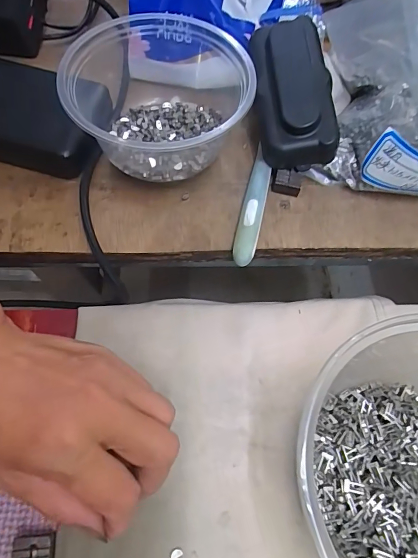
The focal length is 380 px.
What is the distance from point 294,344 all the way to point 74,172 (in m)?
0.186

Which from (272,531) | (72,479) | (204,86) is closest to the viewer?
(72,479)

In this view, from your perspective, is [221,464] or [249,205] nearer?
[221,464]

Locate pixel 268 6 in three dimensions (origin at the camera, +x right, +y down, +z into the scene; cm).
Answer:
(4.6, -21.3, 30.0)

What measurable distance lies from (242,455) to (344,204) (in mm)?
175

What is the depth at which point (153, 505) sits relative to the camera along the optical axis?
8.03 inches

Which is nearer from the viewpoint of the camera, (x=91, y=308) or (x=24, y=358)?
(x=24, y=358)

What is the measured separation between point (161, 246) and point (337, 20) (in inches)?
7.45

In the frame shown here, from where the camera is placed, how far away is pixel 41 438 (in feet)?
0.504

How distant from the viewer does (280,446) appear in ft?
0.725

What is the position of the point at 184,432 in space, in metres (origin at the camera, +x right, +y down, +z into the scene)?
(-0.014, 0.089, 0.223)

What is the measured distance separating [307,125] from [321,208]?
55 millimetres

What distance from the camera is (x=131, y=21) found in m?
0.246

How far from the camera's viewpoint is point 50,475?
153mm

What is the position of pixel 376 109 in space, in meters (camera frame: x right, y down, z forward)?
(0.112, -0.113, 0.257)

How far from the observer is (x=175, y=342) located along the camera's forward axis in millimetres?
245

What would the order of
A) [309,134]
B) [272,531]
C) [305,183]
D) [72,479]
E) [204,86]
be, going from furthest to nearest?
[204,86], [305,183], [309,134], [272,531], [72,479]

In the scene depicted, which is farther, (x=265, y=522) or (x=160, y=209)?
(x=160, y=209)

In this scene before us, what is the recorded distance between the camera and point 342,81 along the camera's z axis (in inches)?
10.84

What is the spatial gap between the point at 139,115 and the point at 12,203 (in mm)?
108

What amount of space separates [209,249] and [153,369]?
8.3 centimetres

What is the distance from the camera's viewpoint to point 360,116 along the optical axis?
260 millimetres

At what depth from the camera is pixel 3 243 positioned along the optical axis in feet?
0.791
